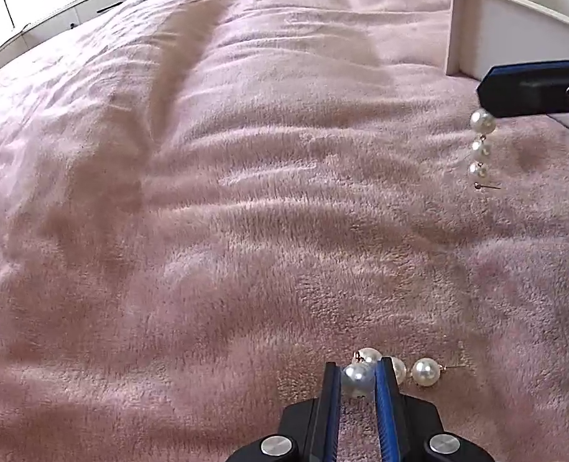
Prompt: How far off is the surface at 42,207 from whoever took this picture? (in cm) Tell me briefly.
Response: The surface at 42,207 is at a depth of 21.4 centimeters.

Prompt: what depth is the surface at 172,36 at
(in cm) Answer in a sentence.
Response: The estimated depth of the surface at 172,36 from the camera is 39.0 centimeters.

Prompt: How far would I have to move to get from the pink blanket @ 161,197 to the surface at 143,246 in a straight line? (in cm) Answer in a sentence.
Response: Between the pink blanket @ 161,197 and the surface at 143,246, the distance is 3.9 centimeters.

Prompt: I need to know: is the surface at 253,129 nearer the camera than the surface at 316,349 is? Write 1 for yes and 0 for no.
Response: 0

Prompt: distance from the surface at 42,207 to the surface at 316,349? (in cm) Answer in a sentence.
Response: The vector from the surface at 42,207 to the surface at 316,349 has a length of 19.6 centimeters.

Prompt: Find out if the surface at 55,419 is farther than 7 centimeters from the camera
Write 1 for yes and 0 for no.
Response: 1

